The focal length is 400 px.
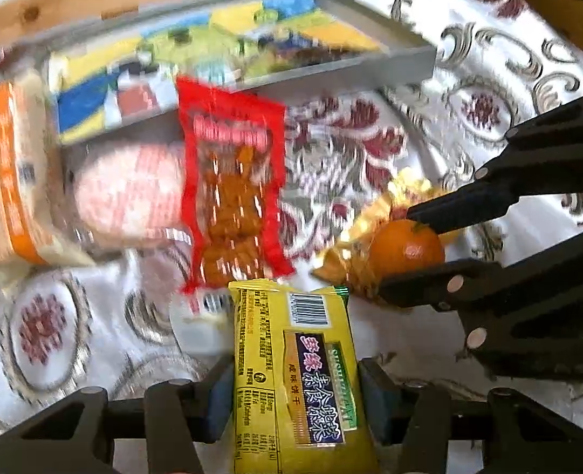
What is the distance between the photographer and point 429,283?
0.153 m

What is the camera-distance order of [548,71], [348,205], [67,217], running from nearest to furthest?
[67,217], [348,205], [548,71]

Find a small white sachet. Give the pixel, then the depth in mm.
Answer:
[200,317], 197 mm

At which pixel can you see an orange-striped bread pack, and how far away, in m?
(8,179), 0.180 m

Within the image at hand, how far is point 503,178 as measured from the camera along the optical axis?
15.6cm

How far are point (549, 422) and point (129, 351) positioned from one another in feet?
0.569

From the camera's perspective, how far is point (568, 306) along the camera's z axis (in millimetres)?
90

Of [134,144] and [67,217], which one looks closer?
[67,217]

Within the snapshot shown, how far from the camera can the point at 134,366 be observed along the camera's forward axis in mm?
175

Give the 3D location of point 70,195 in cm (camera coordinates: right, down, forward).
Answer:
(-12.6, -2.6, 20.6)

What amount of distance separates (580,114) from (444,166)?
13.8 centimetres

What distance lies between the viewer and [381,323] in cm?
19.8

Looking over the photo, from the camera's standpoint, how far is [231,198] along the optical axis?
0.762 ft

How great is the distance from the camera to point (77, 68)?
1.258ft

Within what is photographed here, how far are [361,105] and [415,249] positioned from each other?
173 mm

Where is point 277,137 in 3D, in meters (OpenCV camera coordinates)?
(-0.010, -0.067, 0.267)

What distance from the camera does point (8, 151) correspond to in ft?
0.587

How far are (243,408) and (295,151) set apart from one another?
18.6 centimetres

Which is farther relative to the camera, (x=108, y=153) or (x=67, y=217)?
(x=108, y=153)

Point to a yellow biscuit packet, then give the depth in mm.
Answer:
(297,379), 139 mm

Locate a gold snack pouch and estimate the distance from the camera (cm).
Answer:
[356,244], 23.5 cm
